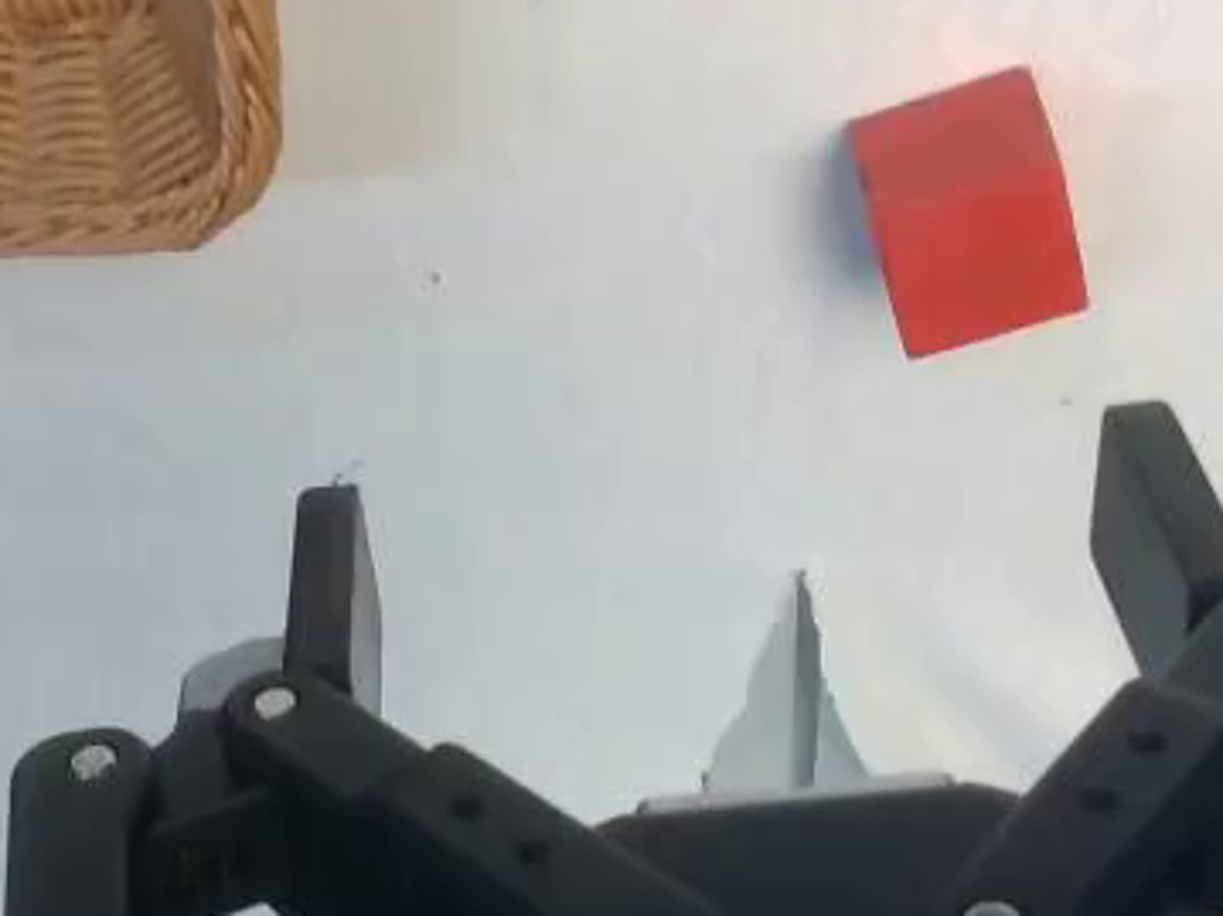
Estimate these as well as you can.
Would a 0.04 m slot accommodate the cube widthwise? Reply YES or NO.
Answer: NO
